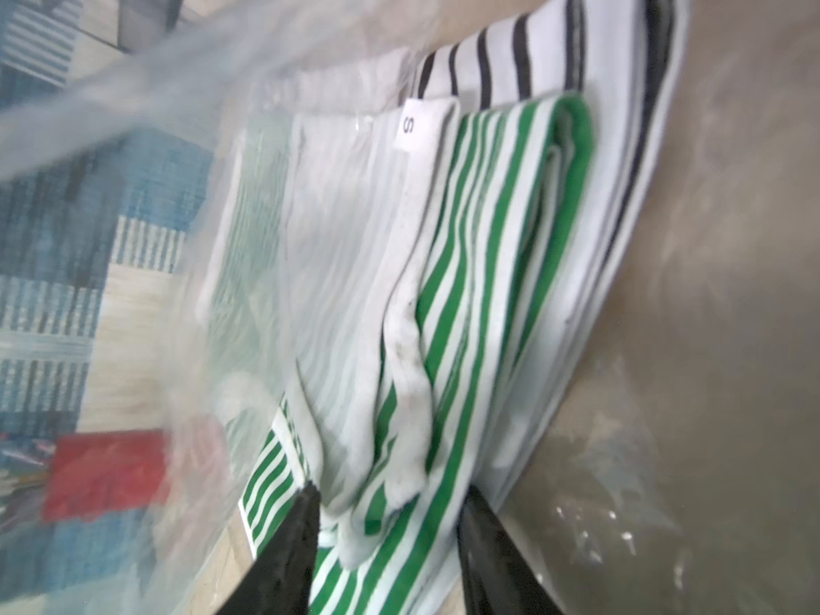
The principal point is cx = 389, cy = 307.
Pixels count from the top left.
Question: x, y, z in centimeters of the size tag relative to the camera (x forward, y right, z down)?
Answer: 11.8, 0.9, -5.8

